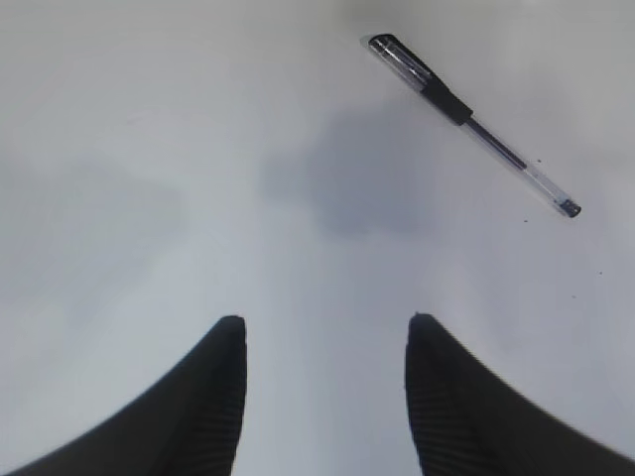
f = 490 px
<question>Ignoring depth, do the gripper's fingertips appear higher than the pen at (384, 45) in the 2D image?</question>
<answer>No</answer>
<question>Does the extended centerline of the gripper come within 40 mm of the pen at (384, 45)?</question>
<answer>No</answer>
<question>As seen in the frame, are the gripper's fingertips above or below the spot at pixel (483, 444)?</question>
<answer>Above</answer>
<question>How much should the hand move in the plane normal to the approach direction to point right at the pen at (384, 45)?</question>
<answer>33 mm to the right, 67 mm up</answer>
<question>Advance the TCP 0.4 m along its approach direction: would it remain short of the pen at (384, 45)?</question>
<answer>No</answer>
